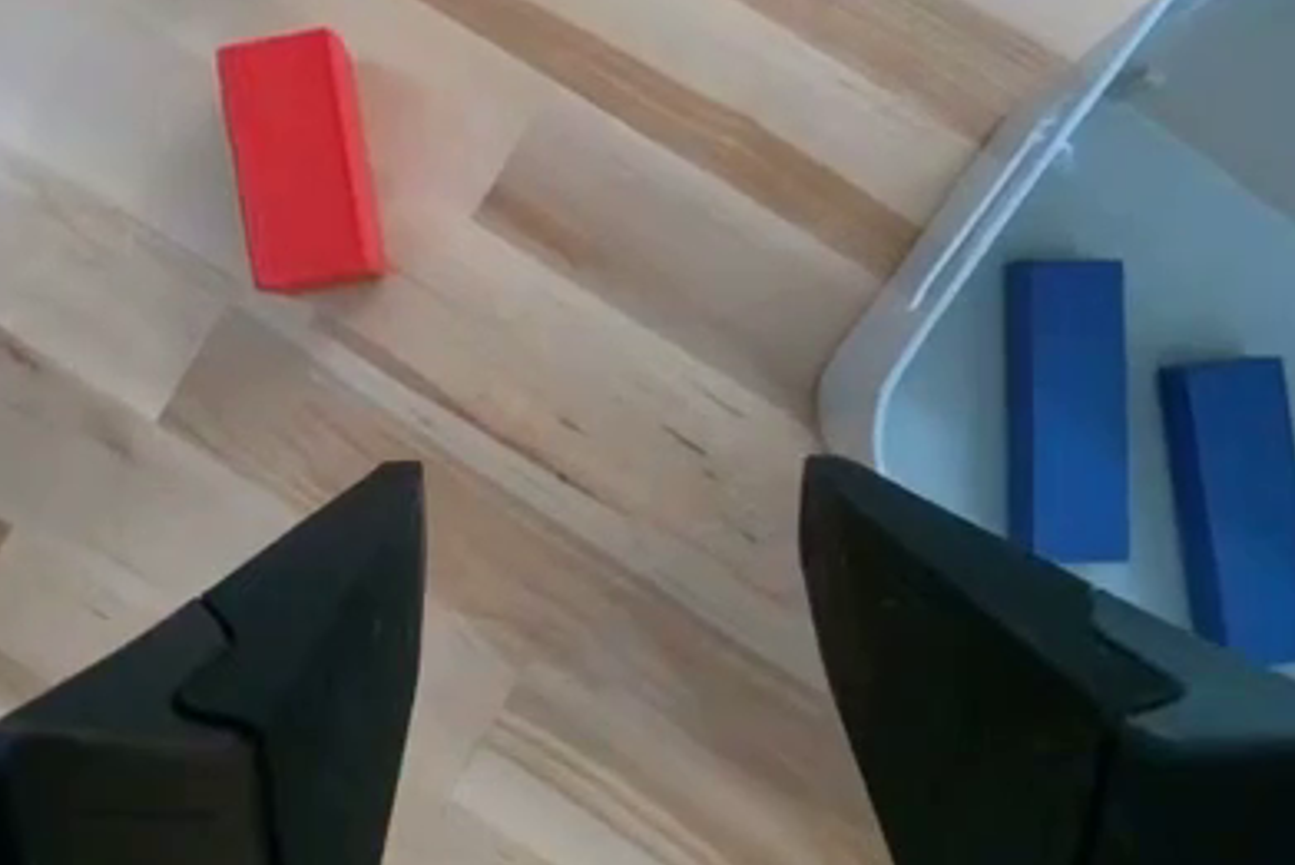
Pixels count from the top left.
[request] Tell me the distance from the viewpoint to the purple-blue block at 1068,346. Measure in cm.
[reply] 26.8cm
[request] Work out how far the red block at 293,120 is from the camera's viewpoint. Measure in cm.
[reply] 26.1cm
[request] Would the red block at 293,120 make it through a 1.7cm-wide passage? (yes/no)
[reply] no
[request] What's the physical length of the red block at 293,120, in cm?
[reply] 6.2cm
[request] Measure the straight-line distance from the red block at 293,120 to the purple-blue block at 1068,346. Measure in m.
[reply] 0.201m
